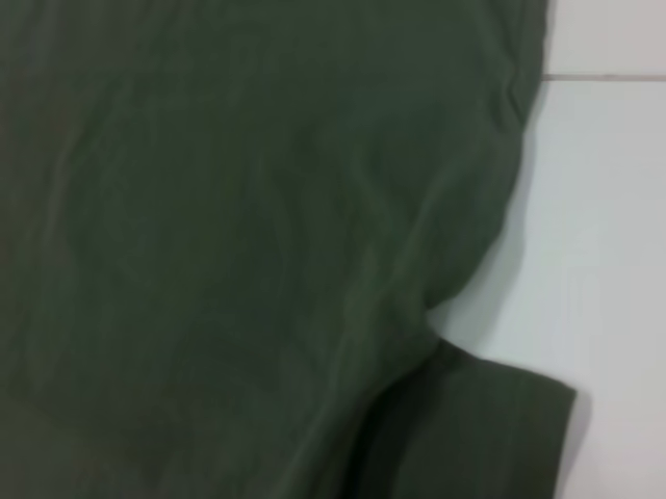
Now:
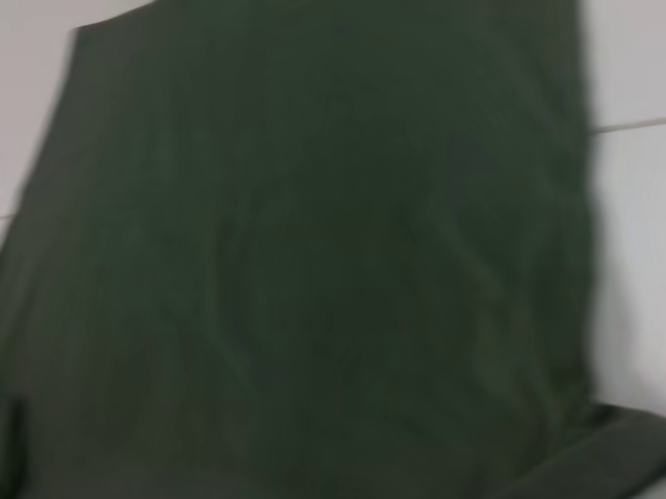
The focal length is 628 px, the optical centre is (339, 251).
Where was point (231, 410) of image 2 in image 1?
[33, 330]
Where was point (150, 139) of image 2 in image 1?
[16, 17]
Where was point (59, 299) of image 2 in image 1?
out of view
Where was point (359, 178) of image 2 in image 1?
[249, 91]
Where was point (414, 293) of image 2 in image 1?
[284, 224]
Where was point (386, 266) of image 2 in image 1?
[259, 190]
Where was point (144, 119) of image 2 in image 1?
out of view
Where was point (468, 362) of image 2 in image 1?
[330, 306]
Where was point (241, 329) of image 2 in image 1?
[69, 238]
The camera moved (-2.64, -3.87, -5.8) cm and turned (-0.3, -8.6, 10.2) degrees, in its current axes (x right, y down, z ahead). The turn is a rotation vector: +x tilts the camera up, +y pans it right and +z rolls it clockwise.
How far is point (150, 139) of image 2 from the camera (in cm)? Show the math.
In image 1: (16, 17)
Lens distortion: small
Without the rotation = (16, 17) rotated by (0.3, 8.6, -10.2) degrees = (93, 78)
Shift in y = 78 − 139 = -61 px
Pixels from centre = 78 − 251 = -173 px
Depth = (focal length × move down − pixels from centre × move ahead) / shift = (628 × (-3.87) − (-173) × (-5.8)) / (-61) = (-2430.36 − 1003.4) / (-61) = -3433.76 / (-61) = 56.3 cm
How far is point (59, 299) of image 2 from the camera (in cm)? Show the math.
In image 1: out of view, so can't triangulate
Depth ≈ 51.6 cm
